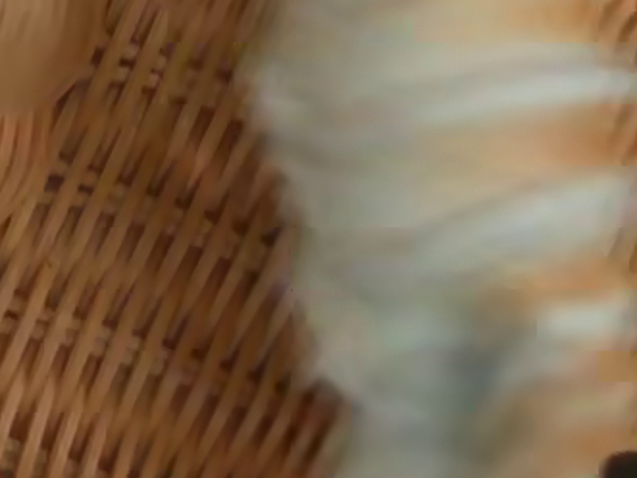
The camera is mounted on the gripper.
Operator: Along the viewing direction, how far away is the spot at pixel (24,257) in centimetres? Return JSON.
Robot: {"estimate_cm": 20.7}
Operator: Farther one, the bread located at (464,222) or the spot at pixel (97,363)? Return JSON.
Robot: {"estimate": "spot at pixel (97,363)"}
Operator: i need the depth for the spot at pixel (254,238)
Give it in centimetres. Return JSON.
Robot: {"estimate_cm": 21.5}
Operator: What's the range from the camera to the spot at pixel (303,68) in centimetres? Return JSON.
Robot: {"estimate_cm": 18.3}
Operator: does the spot at pixel (147,159) exceed 10cm in distance from the camera
Return JSON.
Robot: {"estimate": true}
Operator: From where this photo was taken, how far away is the spot at pixel (141,457) in centimetres? Return JSON.
Robot: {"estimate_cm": 21.8}
Operator: Quick one: depth of the spot at pixel (272,245) in centimetres? Return JSON.
Robot: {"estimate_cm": 21.6}
Operator: how far is it the spot at pixel (24,257) to the bread located at (464,222)
Give it in centimetres. Return JSON.
Robot: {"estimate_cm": 8.3}
